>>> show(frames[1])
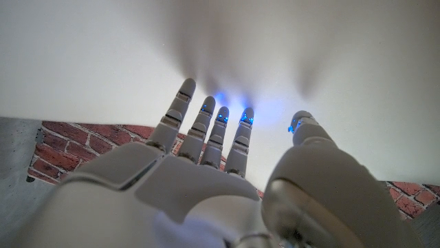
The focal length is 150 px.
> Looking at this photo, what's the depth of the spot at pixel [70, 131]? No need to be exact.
Approximately 54 centimeters.
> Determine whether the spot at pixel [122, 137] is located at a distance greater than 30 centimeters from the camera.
Yes.
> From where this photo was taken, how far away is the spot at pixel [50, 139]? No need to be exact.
Approximately 55 centimeters.
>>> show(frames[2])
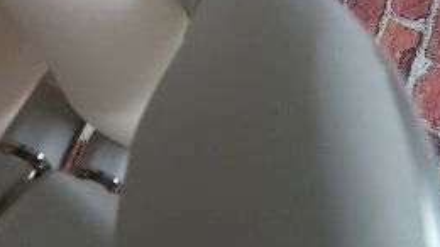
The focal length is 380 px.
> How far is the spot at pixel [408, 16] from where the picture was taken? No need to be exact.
Approximately 61 centimeters.
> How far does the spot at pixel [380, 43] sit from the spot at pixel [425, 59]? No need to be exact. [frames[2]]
Approximately 7 centimeters.
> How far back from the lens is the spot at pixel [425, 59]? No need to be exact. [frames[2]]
Approximately 60 centimeters.
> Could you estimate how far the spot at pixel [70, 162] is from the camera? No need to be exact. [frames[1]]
Approximately 58 centimeters.
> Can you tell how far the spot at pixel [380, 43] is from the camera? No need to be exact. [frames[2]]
Approximately 59 centimeters.
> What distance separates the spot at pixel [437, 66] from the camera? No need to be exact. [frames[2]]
Approximately 60 centimeters.
